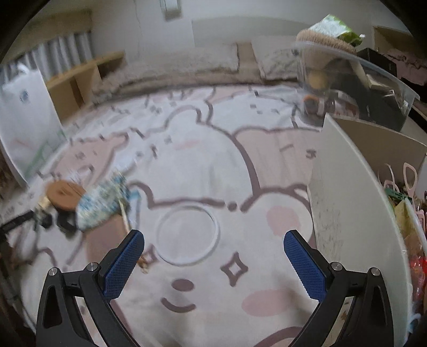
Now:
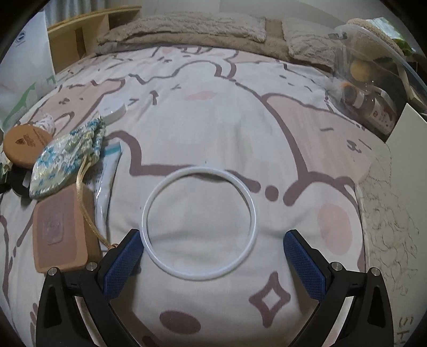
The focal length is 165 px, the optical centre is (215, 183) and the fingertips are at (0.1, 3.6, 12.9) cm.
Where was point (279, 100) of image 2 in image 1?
[246, 135]
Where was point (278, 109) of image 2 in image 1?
[244, 143]
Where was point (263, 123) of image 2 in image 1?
[230, 160]
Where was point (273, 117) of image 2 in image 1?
[239, 152]
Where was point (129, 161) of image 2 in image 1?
[146, 200]
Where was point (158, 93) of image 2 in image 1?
[156, 147]
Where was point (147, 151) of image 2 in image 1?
[157, 193]
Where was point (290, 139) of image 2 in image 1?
[250, 168]
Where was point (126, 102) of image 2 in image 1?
[135, 157]
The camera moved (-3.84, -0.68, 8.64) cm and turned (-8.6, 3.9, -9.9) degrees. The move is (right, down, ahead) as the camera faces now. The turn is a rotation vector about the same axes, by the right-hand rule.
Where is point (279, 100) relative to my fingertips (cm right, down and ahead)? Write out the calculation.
Same point in image 1: (246, 135)
Lens distortion: too large to triangulate
Depth by eye ≈ 22.3 cm
Right of the camera ≈ 10.1 cm
Down from the camera ≈ -13.2 cm
From the fingertips = (right, down, depth) − fingertips = (10.1, -13.2, 22.3) − (0.1, 3.6, 12.9) = (10.0, -16.8, 9.4) cm
Is that point where the fingertips would close? no
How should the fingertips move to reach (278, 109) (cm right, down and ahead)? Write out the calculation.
Same point in image 1: (244, 143)
Lens distortion: too large to triangulate
Depth by eye ≈ 20.5 cm
Right of the camera ≈ 9.0 cm
Down from the camera ≈ -10.6 cm
From the fingertips = (right, down, depth) − fingertips = (9.0, -10.6, 20.5) − (0.1, 3.6, 12.9) = (8.9, -14.2, 7.6) cm
Is that point where the fingertips would close? no
